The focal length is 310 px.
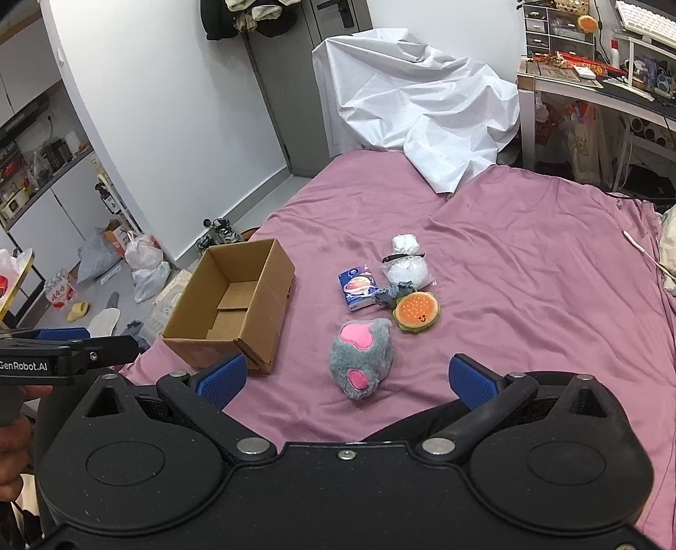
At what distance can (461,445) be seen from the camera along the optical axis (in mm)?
56

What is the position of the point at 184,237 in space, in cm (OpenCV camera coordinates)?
(-80.4, -20.6, 141.3)

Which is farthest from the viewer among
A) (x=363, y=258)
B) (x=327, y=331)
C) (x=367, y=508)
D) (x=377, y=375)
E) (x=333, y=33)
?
(x=333, y=33)

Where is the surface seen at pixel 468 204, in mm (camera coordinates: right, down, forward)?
(234, -144, 563)

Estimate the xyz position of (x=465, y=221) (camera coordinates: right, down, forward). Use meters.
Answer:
(0.215, -0.106, 0.538)

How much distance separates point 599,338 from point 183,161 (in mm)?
1593

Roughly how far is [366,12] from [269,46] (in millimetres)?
587

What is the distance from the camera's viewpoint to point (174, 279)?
1359mm

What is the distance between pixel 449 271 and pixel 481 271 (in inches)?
1.90

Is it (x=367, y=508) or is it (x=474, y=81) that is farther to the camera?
(x=474, y=81)

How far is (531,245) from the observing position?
0.450 m

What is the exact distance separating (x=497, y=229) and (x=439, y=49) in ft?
2.662

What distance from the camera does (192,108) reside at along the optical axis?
1.204 metres

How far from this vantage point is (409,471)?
0.050 m

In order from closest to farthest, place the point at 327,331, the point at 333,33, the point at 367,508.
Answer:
the point at 367,508, the point at 327,331, the point at 333,33

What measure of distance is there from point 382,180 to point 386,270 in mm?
287

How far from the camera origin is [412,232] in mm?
548

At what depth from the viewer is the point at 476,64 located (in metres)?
0.791

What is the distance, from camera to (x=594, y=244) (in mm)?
424

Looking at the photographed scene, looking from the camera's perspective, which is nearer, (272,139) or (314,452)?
(314,452)

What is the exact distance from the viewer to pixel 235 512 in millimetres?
38

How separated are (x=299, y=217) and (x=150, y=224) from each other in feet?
3.265
